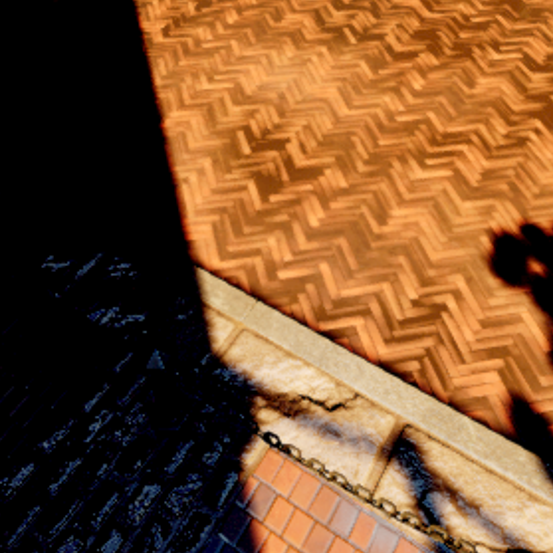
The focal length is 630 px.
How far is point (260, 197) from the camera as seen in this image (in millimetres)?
5848

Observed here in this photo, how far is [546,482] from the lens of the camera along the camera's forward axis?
4374 mm

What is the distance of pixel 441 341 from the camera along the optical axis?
510 cm

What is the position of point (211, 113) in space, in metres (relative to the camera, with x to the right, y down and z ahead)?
(-0.71, -1.75, 6.54)

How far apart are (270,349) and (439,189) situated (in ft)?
8.13

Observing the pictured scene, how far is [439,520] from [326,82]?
4611 millimetres

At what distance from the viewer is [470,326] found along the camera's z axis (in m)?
5.21

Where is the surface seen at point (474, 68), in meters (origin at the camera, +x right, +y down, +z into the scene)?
(2.29, -2.47, 7.40)

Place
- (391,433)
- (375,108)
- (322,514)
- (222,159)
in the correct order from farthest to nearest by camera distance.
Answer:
1. (375,108)
2. (222,159)
3. (391,433)
4. (322,514)

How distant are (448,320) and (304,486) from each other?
1.81 m

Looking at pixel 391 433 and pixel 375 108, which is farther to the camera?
pixel 375 108

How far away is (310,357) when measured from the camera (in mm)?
4717

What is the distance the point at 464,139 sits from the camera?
658cm

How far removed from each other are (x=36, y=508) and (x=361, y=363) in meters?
2.31

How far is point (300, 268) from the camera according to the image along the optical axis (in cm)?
539

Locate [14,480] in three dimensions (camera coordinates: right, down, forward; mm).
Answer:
(-1627, 1225, 4013)

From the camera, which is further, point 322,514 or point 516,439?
point 516,439

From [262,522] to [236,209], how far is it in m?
2.65

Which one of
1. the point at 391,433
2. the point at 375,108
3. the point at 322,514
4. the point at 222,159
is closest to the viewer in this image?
the point at 322,514

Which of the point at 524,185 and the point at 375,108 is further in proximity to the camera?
the point at 375,108

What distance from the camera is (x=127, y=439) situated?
13.9 ft

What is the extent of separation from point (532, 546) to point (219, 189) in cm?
350

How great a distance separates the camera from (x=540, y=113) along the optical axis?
695cm
